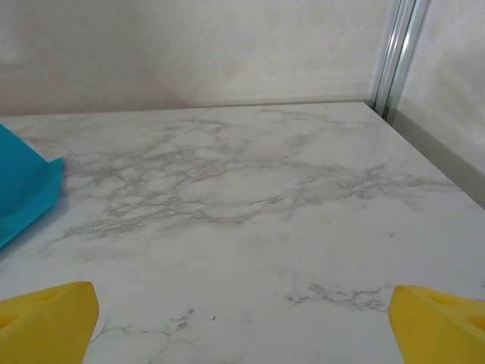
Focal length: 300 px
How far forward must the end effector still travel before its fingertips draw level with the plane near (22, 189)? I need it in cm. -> 19.5 cm
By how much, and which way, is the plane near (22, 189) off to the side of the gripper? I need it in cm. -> Left by 22.3 cm
